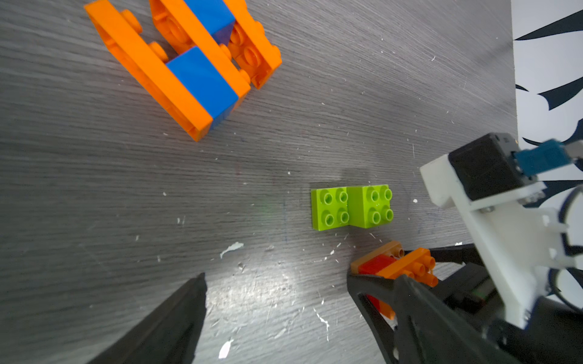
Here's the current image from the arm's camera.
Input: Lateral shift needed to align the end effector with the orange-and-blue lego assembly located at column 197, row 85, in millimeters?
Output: left: 51 millimeters
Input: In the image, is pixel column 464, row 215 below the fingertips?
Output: no
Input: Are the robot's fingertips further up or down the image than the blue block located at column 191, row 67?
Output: down
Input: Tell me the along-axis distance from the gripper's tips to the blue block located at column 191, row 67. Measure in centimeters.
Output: 5.5 centimeters
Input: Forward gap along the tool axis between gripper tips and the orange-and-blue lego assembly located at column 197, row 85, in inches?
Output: 2.0 inches
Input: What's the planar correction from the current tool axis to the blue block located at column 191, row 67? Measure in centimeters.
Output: left: 5.4 centimeters / up: 8.7 centimeters
